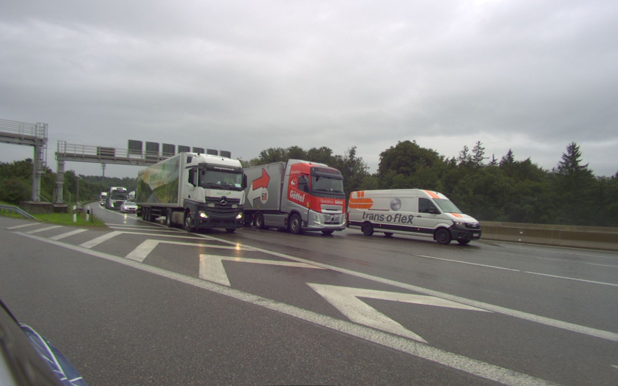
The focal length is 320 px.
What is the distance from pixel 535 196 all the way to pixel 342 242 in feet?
255

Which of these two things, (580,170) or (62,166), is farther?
(580,170)

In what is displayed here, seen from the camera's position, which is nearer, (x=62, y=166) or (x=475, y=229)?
(x=475, y=229)

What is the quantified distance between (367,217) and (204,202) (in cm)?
873

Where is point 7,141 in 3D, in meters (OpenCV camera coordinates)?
(-23.77, -3.98, 25.78)

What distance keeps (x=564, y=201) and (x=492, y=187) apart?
15951 millimetres

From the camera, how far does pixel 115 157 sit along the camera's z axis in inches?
1450

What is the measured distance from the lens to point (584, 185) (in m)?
70.0

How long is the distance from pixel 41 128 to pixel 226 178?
22641mm

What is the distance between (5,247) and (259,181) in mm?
12369

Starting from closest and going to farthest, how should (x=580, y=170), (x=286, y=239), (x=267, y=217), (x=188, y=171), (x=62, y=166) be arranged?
(x=286, y=239)
(x=188, y=171)
(x=267, y=217)
(x=62, y=166)
(x=580, y=170)

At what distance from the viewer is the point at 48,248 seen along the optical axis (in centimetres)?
889

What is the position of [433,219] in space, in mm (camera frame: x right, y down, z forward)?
(5950, 1220, 14803)

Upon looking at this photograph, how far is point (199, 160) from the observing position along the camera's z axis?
49.9ft

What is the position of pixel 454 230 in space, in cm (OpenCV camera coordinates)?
(660, 166, 1414)

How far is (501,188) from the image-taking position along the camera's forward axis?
71.6 meters

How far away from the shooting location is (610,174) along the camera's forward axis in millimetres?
72227

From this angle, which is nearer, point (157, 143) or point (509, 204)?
point (157, 143)

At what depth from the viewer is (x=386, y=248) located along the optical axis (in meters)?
16.8

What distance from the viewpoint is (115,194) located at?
56810 mm

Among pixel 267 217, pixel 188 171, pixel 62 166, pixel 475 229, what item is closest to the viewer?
pixel 475 229

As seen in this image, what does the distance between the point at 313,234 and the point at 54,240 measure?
967 cm

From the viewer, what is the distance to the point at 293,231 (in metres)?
16.7
